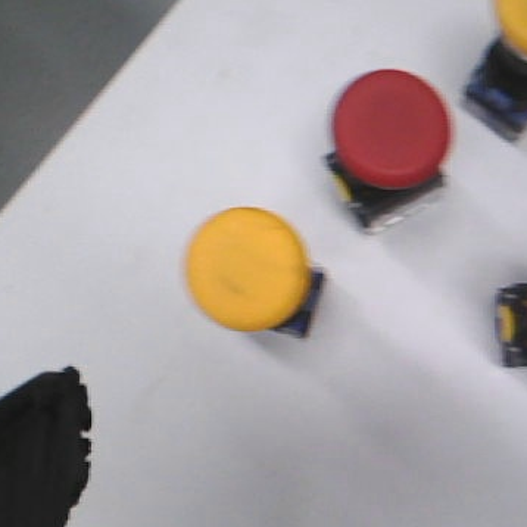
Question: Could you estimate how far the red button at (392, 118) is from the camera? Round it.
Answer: That's 9in.

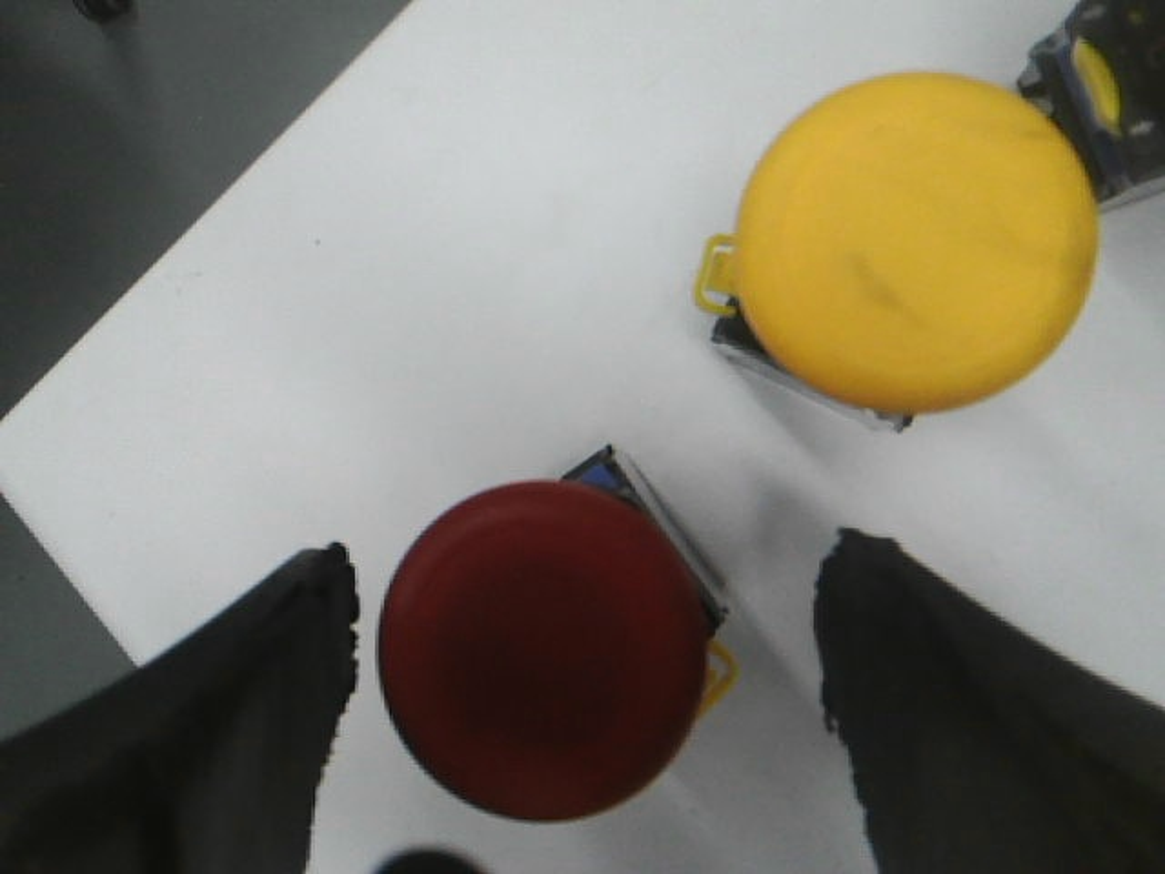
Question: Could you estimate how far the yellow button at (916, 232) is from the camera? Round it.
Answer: That's 4in.

